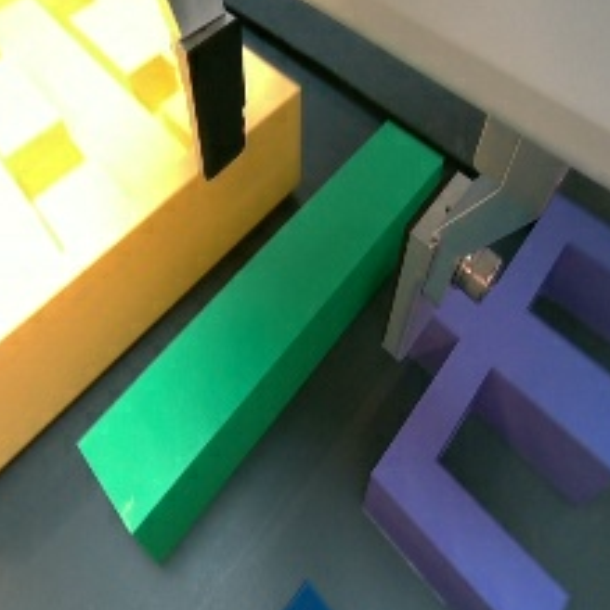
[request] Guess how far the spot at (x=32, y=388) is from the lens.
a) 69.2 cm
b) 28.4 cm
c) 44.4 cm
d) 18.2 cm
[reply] d)
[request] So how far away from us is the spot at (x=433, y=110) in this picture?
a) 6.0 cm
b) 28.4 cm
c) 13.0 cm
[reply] b)
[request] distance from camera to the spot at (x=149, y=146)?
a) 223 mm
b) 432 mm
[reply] a)
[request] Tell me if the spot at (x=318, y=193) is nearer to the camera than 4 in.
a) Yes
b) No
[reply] b)
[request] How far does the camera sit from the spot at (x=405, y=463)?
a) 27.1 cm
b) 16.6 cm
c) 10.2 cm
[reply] b)
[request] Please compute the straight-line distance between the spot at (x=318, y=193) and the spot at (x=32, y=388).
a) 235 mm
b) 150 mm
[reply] b)
